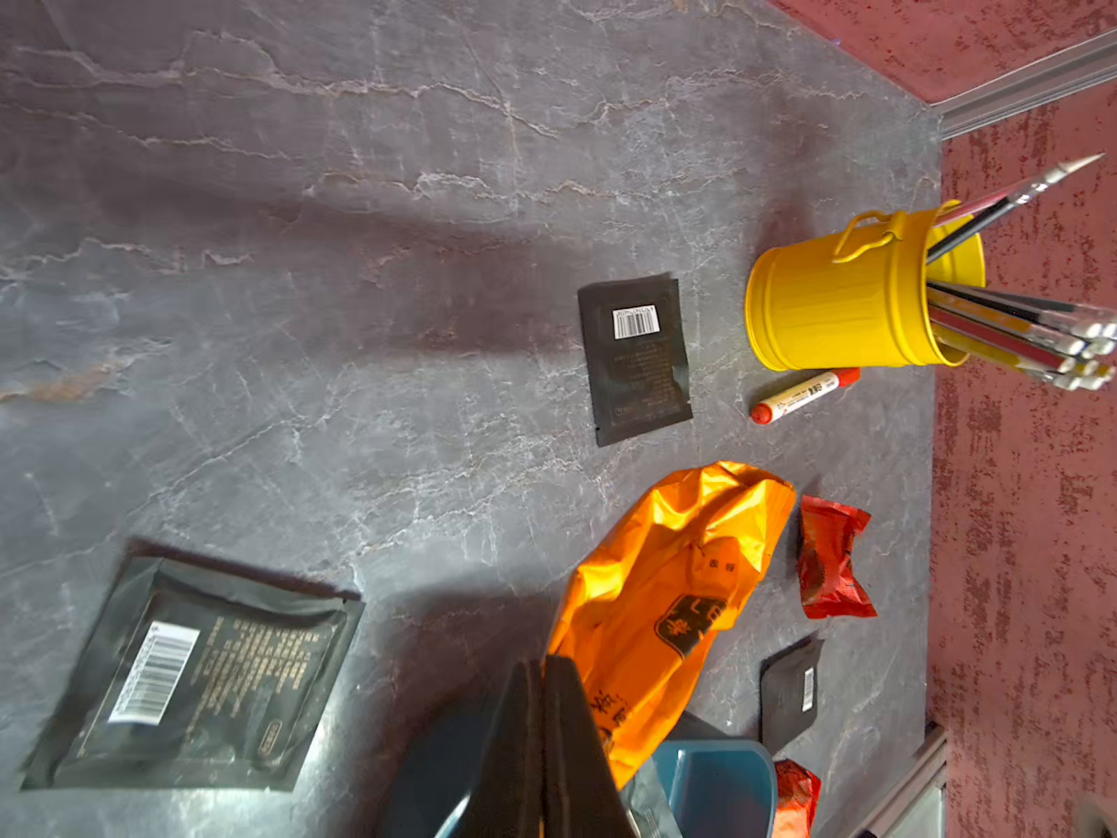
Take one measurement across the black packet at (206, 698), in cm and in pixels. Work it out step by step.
Real size ≈ 9.4 cm
Opposite edges: (82, 649), (313, 740)
Apparent size = √((313 - 82)² + (740 - 649)²) = 248 px
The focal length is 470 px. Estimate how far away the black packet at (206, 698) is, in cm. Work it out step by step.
Distance from the camera = focal length · real size / apparent size = 470 · 9.4 / 248 = 17.8 cm
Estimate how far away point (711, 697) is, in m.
0.362
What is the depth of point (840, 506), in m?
0.408
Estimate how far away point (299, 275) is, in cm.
20.0
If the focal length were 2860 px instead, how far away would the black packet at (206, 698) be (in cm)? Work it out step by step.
Distance from the camera = focal length · real size / apparent size = 2860 · 9.4 / 248 = 108.4 cm
